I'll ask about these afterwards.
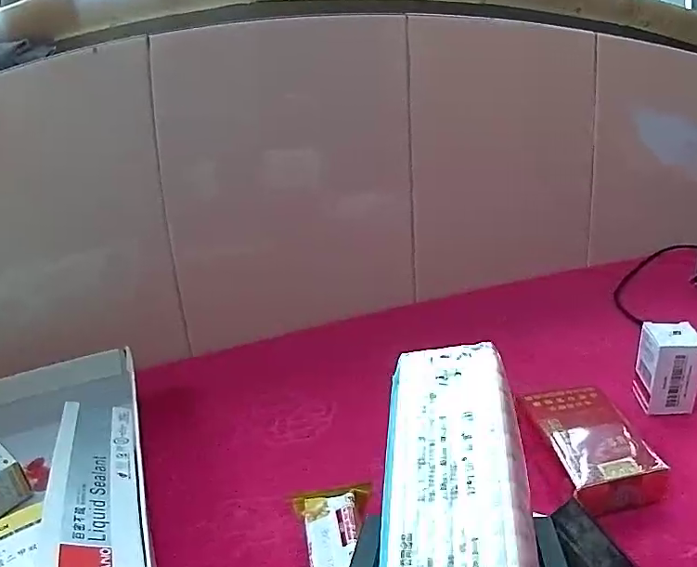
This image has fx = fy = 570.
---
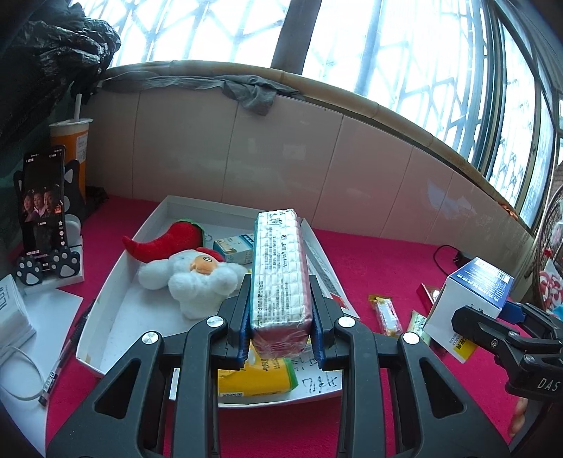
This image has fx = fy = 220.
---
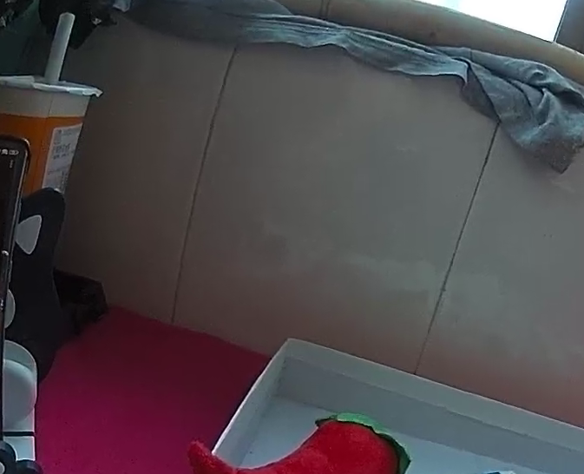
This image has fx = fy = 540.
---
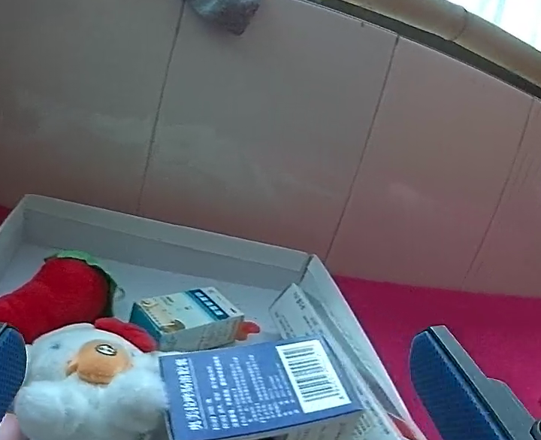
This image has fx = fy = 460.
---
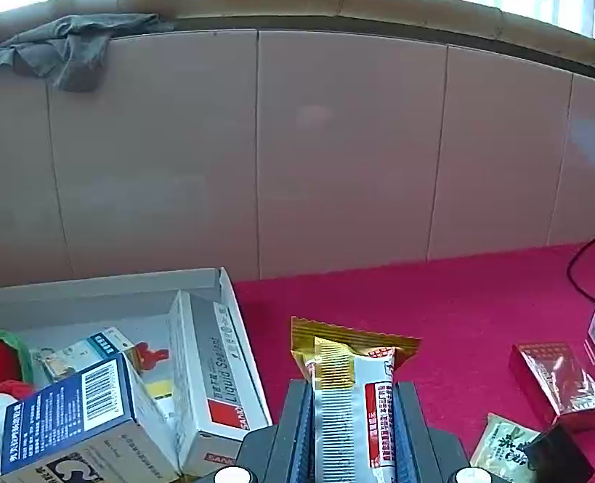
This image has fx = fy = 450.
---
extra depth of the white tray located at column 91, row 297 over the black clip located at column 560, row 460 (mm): 173
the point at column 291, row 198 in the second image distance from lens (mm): 440
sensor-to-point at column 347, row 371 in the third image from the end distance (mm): 340
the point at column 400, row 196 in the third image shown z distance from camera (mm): 374
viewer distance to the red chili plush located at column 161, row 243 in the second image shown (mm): 235
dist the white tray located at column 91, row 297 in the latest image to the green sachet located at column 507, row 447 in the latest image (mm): 354
